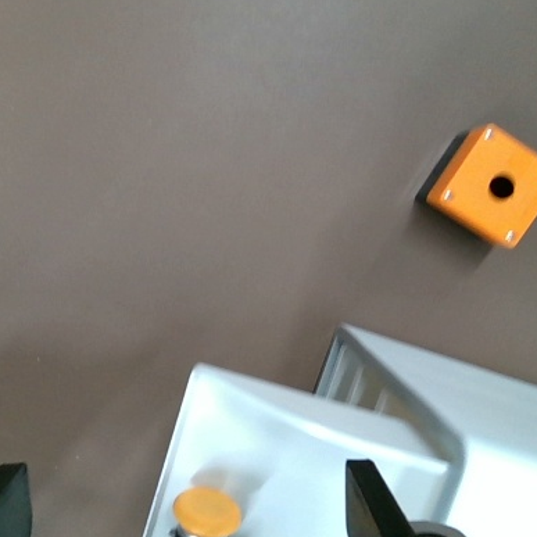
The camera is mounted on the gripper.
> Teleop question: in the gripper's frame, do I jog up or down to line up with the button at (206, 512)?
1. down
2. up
1
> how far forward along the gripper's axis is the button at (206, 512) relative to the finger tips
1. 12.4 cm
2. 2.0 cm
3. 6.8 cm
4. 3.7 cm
1
